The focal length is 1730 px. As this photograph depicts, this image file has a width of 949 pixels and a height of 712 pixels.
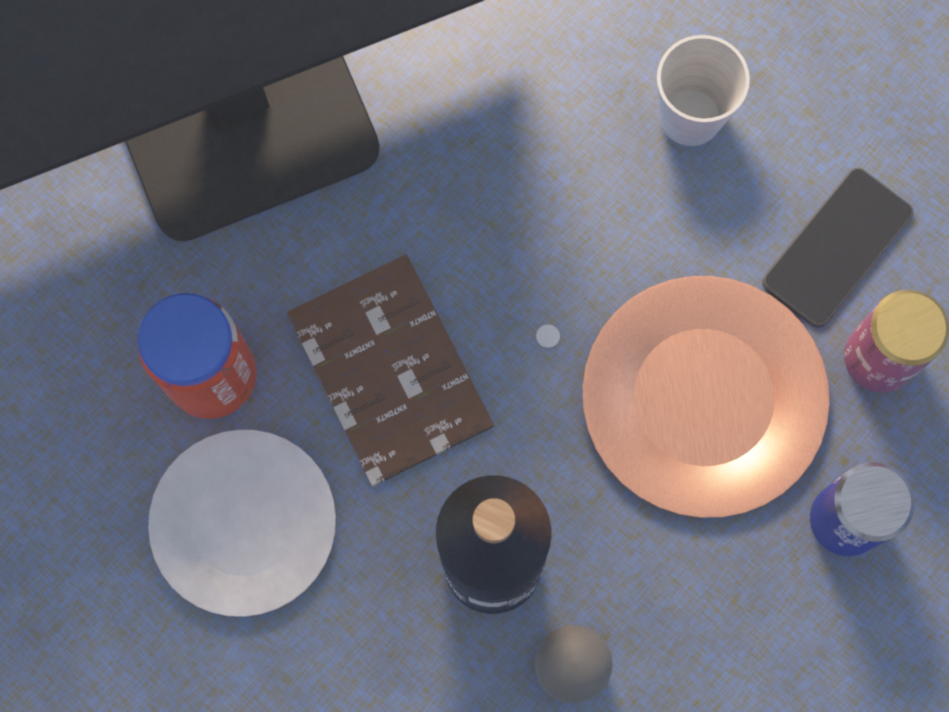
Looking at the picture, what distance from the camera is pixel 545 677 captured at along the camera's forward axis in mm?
1464

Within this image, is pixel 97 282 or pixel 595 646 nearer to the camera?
pixel 595 646

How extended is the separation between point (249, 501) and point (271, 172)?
0.306 metres

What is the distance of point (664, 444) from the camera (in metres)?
1.556

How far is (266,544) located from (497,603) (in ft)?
0.795

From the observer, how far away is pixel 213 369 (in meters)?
1.427

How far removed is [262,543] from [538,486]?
250 mm

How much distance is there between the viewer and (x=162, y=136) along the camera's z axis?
1.618m

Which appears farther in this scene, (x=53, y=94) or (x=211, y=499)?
(x=211, y=499)

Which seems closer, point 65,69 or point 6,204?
point 65,69

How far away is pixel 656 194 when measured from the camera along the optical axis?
1612mm

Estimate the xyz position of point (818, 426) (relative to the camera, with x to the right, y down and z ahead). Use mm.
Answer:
(308, 63, 1548)

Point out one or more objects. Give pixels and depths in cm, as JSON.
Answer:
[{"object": "can", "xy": [896, 341], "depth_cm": 145.4}, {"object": "ball", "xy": [573, 664], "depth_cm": 145.2}]

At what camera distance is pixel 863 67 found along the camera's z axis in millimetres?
1638

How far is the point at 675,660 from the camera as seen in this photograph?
151.8cm

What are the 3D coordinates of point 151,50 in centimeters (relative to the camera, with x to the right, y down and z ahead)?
(-26.0, -24.6, 139.3)

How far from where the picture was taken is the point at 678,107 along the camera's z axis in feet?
5.335

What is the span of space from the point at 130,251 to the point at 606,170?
0.450 m
